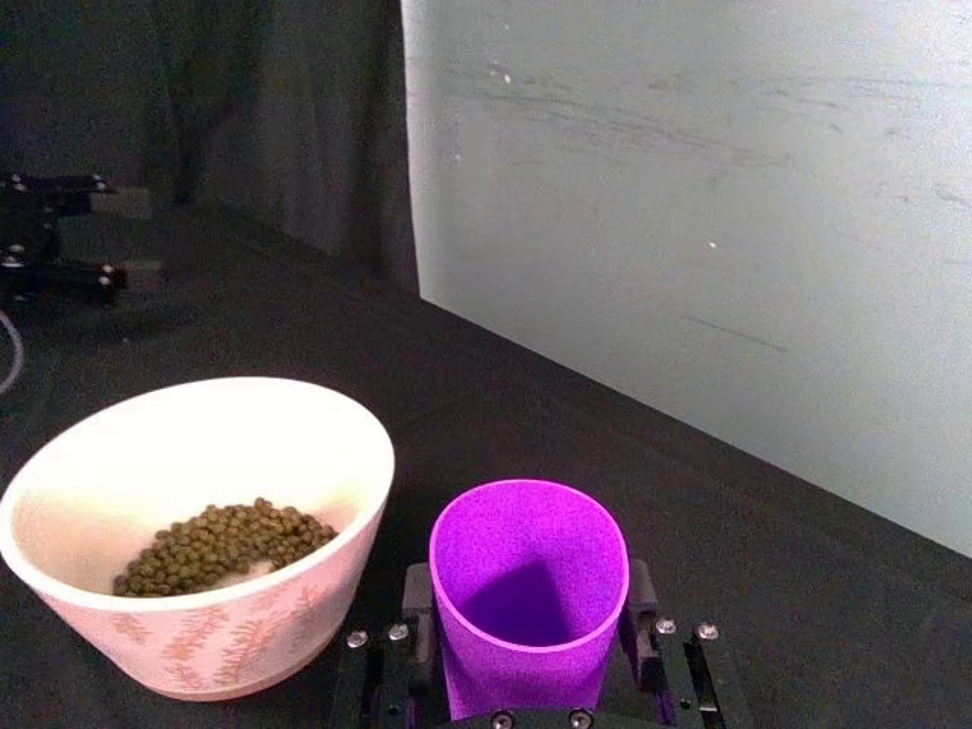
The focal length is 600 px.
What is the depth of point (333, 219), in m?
0.91
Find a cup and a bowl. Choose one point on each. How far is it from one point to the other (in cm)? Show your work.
Cup: pixel (529, 585), depth ≈ 17.4 cm
Bowl: pixel (93, 606), depth ≈ 16.8 cm
Gap across the image ≈ 12.4 cm
Depth gap = 17.4 − 16.8 = 0.6 cm
Distance = √(gap across the image² + depth gap²) = √(12.4² + 0.6²) = 12.4 cm
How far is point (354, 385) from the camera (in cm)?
44.0
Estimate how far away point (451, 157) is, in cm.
88.6
